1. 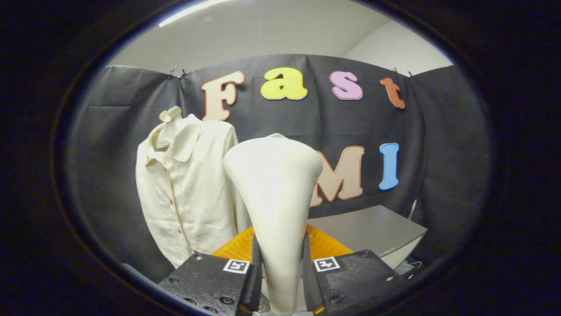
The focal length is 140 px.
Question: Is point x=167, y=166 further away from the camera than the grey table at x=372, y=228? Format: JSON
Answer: {"answer": false}

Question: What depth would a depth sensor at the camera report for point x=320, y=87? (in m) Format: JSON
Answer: {"answer_m": 0.617}

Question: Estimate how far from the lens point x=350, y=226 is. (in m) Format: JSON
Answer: {"answer_m": 0.396}

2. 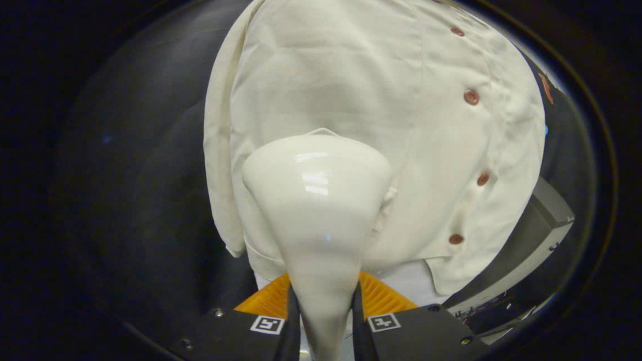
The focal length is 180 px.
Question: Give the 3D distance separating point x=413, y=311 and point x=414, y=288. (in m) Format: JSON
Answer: {"answer_m": 0.154}

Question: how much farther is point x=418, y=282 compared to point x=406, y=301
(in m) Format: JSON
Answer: {"answer_m": 0.089}

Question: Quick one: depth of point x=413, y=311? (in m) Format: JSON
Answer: {"answer_m": 0.054}

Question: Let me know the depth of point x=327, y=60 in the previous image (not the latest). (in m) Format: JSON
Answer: {"answer_m": 0.605}

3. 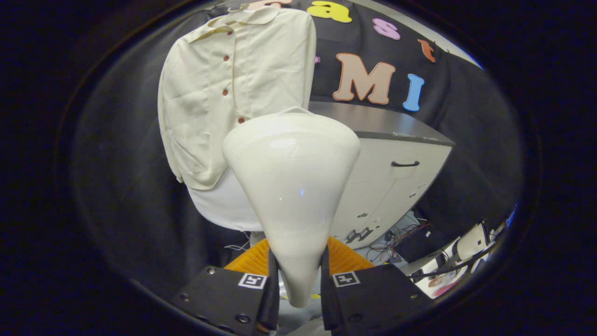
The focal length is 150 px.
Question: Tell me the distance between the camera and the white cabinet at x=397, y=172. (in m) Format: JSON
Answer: {"answer_m": 0.359}

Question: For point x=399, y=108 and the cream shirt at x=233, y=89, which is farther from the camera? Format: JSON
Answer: {"answer": "point x=399, y=108"}

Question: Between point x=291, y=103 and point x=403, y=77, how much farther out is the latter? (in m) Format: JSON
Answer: {"answer_m": 0.232}

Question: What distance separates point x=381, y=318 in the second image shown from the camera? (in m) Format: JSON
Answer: {"answer_m": 0.054}

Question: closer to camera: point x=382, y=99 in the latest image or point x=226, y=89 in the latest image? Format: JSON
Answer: {"answer": "point x=226, y=89 in the latest image"}

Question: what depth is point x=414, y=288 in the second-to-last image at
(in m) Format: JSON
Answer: {"answer_m": 0.162}

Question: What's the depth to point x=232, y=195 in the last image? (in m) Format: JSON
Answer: {"answer_m": 0.386}

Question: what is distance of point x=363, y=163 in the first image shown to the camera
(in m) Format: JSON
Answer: {"answer_m": 0.625}

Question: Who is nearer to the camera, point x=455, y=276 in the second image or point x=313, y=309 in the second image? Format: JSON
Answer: {"answer": "point x=313, y=309 in the second image"}

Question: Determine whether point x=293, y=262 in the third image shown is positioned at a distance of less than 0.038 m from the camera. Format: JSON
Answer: {"answer": false}

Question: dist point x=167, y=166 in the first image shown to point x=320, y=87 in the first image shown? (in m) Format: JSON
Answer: {"answer_m": 0.747}

